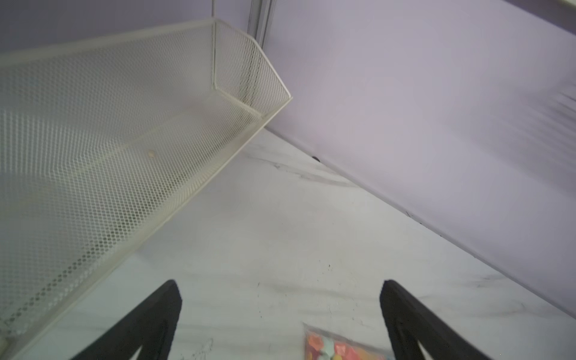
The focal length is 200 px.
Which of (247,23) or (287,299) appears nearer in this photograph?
(287,299)

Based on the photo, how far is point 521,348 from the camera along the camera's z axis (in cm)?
35.8

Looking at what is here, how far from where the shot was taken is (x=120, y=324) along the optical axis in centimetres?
6.6

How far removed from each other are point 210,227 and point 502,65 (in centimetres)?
50.7

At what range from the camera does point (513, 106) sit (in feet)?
1.049

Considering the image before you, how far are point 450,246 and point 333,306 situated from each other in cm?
33.5

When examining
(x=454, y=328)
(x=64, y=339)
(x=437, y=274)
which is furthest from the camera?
(x=437, y=274)

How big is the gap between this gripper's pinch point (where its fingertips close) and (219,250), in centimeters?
25.2

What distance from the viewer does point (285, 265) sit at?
33.3 cm

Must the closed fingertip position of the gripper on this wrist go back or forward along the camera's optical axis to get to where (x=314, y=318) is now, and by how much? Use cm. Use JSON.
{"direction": "forward", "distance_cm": 20.2}

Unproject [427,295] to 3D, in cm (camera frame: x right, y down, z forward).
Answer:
(26.4, 20.3, 37.1)

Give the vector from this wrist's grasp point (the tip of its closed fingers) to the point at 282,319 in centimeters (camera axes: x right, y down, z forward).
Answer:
(-0.3, 13.8, 19.0)

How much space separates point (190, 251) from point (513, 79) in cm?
54.4

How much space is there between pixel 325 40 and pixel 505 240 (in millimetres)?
566

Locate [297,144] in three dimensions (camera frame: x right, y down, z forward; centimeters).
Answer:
(3.5, -8.1, 53.5)

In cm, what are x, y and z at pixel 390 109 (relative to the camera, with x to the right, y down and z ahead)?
(20.9, -12.6, 39.7)

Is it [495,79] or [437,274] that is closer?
[495,79]

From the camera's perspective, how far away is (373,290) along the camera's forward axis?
0.347m

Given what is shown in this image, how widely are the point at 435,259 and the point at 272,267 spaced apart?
35.4cm

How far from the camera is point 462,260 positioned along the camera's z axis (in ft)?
1.458

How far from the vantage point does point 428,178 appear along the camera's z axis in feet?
1.451

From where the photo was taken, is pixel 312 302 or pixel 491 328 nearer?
pixel 312 302

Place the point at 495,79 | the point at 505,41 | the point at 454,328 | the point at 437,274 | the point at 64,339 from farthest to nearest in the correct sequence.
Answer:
the point at 437,274 > the point at 454,328 > the point at 495,79 > the point at 505,41 > the point at 64,339

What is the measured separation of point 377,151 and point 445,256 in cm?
25.8

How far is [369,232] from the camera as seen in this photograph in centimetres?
41.9

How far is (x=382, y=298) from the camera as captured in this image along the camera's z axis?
97mm

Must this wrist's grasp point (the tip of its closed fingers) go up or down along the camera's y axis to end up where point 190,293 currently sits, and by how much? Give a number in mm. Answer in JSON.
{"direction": "down", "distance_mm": 98}
